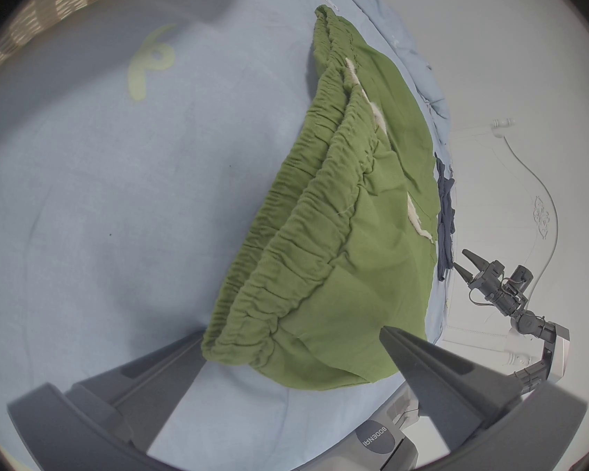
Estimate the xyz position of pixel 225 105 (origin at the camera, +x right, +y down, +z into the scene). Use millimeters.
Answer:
(-37, -69, 80)

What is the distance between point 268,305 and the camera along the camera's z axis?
7.3 centimetres

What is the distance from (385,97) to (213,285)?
0.214 meters

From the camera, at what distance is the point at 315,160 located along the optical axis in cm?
8.4

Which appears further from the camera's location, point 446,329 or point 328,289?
point 446,329

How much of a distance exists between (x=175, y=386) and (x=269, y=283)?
60mm

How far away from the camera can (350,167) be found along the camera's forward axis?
0.267 feet

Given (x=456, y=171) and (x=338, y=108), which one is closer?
(x=338, y=108)

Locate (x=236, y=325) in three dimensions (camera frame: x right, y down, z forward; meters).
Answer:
(-0.024, 0.036, 0.066)

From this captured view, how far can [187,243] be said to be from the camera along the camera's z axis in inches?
2.79

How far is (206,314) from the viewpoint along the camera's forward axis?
74mm

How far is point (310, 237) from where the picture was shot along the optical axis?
0.247ft

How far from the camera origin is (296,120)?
11.1 cm

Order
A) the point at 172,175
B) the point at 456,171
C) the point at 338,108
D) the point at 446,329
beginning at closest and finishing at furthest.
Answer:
the point at 172,175, the point at 338,108, the point at 446,329, the point at 456,171

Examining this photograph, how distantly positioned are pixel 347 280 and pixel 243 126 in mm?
97

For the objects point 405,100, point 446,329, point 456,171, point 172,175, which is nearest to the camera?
point 172,175

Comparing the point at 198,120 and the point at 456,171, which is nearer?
the point at 198,120

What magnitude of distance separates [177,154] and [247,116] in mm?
45

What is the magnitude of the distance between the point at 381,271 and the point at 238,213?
0.275 ft

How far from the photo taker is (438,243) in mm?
463

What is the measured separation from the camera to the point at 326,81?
0.092 m

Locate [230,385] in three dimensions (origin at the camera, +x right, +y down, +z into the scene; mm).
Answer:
(-36, 82, 77)

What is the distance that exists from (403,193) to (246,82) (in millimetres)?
132
